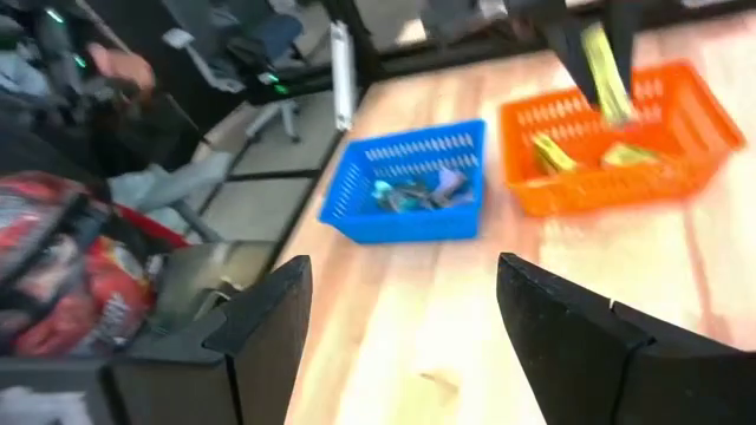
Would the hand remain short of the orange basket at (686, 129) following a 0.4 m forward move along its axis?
No.

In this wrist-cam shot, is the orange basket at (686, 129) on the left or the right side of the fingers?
right

